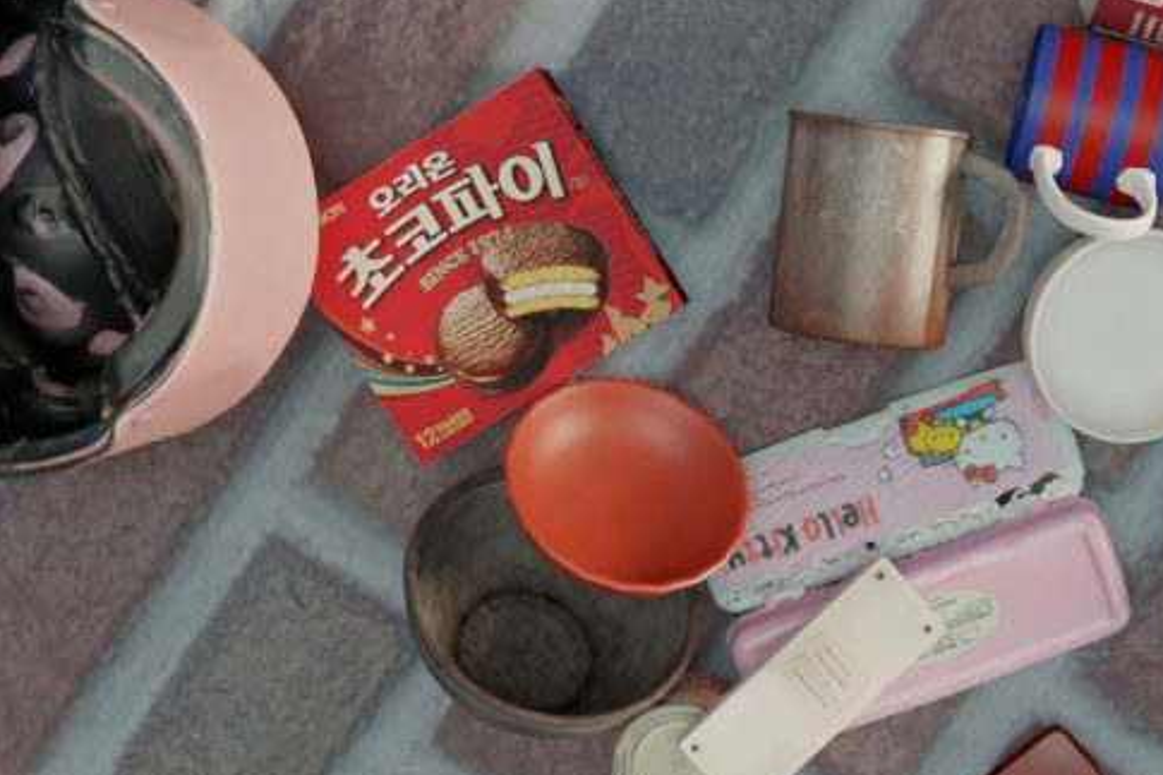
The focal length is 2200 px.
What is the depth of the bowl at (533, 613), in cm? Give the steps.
Endpoints: (413, 526), (679, 684)
True size ≈ 15.2 cm
Apparent size = √((679 − 413)² + (684 − 526)²) = 309 px
Depth = focal length × true size ÷ apparent size = 2200 × 15.2 ÷ 309 = 108.2 cm
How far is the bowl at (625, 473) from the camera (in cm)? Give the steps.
Endpoints: (505, 487), (749, 487)
True size ≈ 11.9 cm
Apparent size = 749 − 505 = 244 px
Depth = focal length × true size ÷ apparent size = 2200 × 11.9 ÷ 244 = 107.3 cm
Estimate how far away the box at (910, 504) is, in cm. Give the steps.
Endpoints: (731, 653), (1104, 519)
True size ≈ 19.9 cm
Apparent size = √((1104 − 731)² + (653 − 519)²) = 396 px
Depth = focal length × true size ÷ apparent size = 2200 × 19.9 ÷ 396 = 110.6 cm
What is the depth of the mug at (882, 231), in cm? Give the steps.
Endpoints: (775, 231), (1024, 229)
True size ≈ 11.9 cm
Apparent size = √((1024 − 775)² + (231 − 229)²) = 249 px
Depth = focal length × true size ÷ apparent size = 2200 × 11.9 ÷ 249 = 105.1 cm
